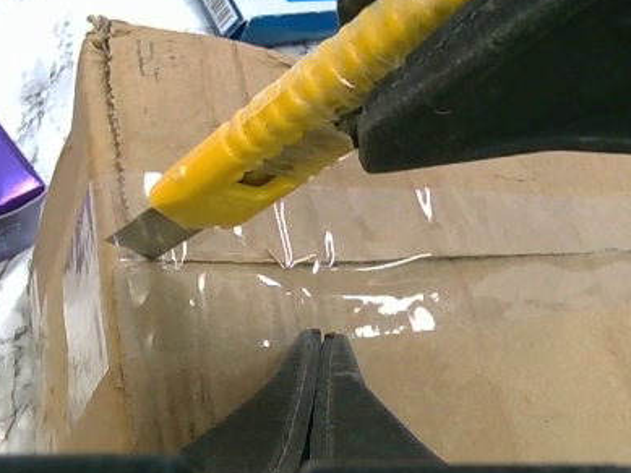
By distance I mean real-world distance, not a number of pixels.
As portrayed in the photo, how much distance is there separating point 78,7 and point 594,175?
0.319 m

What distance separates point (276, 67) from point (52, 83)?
221 millimetres

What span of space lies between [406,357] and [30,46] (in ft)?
1.015

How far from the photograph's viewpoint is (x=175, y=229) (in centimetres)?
13.8

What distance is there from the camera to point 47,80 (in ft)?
1.188

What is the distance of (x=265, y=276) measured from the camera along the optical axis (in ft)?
0.503

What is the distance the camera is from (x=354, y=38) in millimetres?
87

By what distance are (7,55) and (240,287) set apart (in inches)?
11.01

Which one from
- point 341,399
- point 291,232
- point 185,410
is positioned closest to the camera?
point 341,399

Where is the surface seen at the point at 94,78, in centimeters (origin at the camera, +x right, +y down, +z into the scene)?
(-5.5, -3.9, 16.2)

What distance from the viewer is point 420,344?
0.162 metres

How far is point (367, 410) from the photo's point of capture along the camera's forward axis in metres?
0.095

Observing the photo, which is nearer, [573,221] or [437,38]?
[437,38]

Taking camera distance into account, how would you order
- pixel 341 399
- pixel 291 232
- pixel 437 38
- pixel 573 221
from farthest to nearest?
pixel 573 221 > pixel 291 232 > pixel 341 399 > pixel 437 38

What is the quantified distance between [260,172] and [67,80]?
301 mm

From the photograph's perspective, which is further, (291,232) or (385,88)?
(291,232)

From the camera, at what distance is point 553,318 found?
0.184 metres

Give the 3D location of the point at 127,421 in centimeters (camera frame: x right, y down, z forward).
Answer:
(-3.8, 3.7, 12.8)

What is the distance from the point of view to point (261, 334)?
146 mm

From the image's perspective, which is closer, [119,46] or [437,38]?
[437,38]

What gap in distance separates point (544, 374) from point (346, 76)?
12.1cm

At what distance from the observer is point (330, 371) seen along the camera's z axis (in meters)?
0.115

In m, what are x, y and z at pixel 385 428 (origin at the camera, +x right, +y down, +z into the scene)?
(0.010, 0.027, 0.088)
